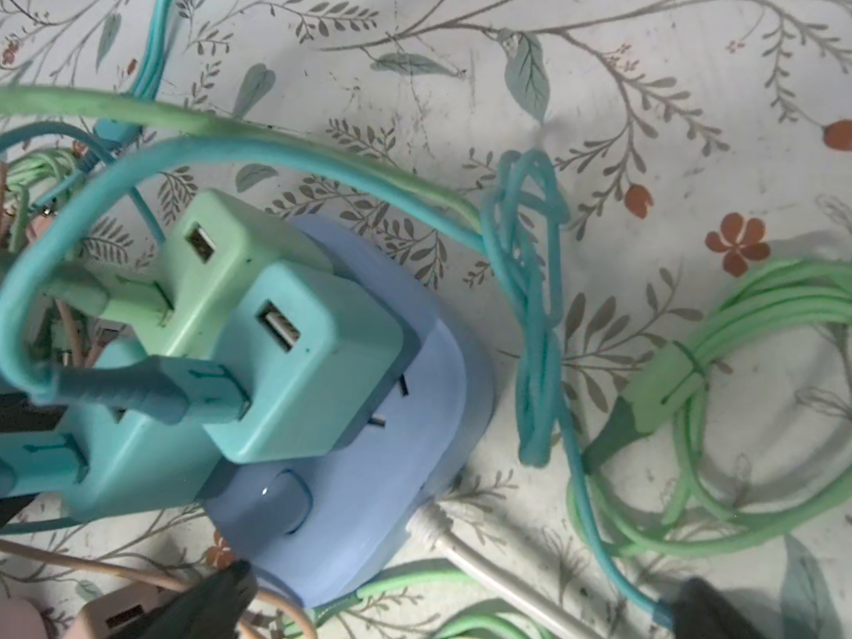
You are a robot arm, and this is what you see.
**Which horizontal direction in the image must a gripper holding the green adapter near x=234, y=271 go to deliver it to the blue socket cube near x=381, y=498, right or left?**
right

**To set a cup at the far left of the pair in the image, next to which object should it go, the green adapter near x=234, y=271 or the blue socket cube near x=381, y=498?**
the green adapter

